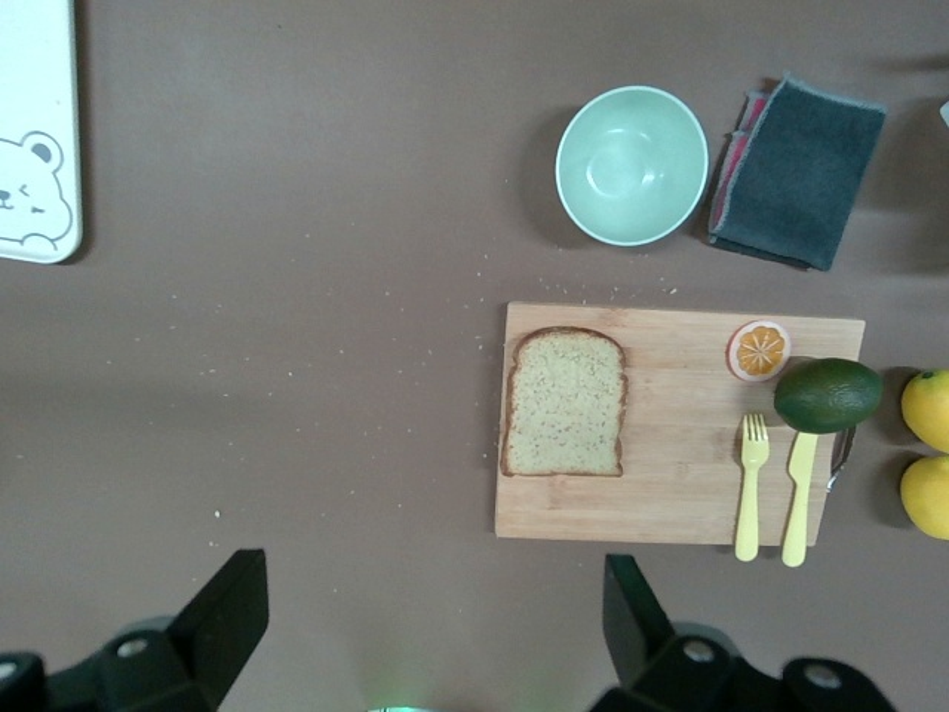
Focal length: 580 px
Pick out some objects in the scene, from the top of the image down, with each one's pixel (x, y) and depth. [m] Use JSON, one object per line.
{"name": "mint green bowl", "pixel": [632, 165], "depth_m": 0.484}
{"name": "dark teal cloth", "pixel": [791, 196], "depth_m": 0.486}
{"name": "white bear tray", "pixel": [40, 203], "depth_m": 0.501}
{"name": "orange slice", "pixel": [758, 350], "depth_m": 0.521}
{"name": "bread slice", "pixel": [567, 392], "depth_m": 0.523}
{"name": "green avocado", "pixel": [829, 395], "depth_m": 0.475}
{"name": "yellow fork", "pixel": [755, 448], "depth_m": 0.540}
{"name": "yellow knife", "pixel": [802, 454], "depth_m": 0.549}
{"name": "wooden cutting board", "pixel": [681, 481], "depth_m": 0.561}

